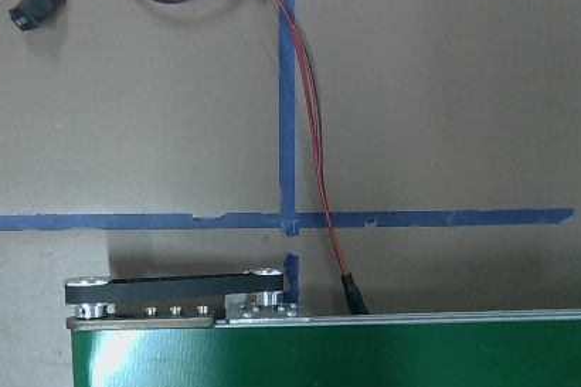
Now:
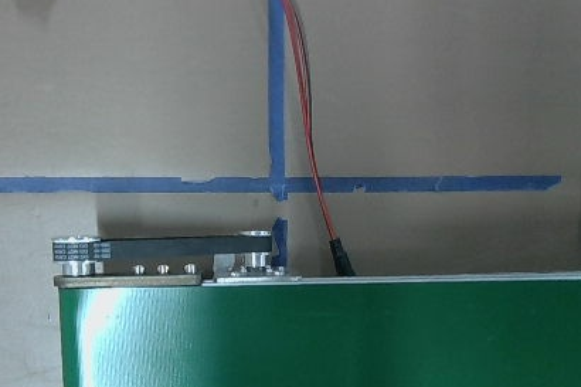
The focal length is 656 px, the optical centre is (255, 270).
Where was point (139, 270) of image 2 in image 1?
[151, 311]
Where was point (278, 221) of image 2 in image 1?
[289, 257]
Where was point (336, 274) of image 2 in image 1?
[347, 310]
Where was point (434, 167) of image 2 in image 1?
[445, 202]
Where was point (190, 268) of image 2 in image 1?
[202, 309]
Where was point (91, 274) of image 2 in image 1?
[103, 316]
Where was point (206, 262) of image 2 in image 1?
[218, 302]
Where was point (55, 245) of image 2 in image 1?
[68, 288]
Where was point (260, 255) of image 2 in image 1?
[271, 294]
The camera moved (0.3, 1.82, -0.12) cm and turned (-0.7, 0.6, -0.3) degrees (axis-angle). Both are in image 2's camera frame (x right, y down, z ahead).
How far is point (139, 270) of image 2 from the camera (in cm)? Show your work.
In image 1: (151, 311)
Lens distortion: small
With the camera's turn undone = (151, 311) rotated by (0.7, -0.6, 0.3) degrees = (144, 302)
Shift in y = 302 - 270 = 32 px
Pixels from centre = 302 - 270 = 32 px
Depth = (focal length * move down - pixels from centre * move ahead) / shift = (656 * 1.82 - 32 * (-0.12)) / 32 = (1193.92 - (-3.84)) / 32 = 1197.76 / 32 = 37.4 cm
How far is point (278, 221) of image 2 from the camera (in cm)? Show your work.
In image 1: (289, 257)
Lens distortion: small
With the camera's turn undone = (289, 257) rotated by (0.7, -0.6, 0.3) degrees = (282, 249)
Shift in y = 249 - 221 = 28 px
Pixels from centre = 249 - 270 = -21 px
Depth = (focal length * move down - pixels from centre * move ahead) / shift = (656 * 1.82 - (-21) * (-0.12)) / 28 = (1193.92 - 2.52) / 28 = 1191.4 / 28 = 42.6 cm
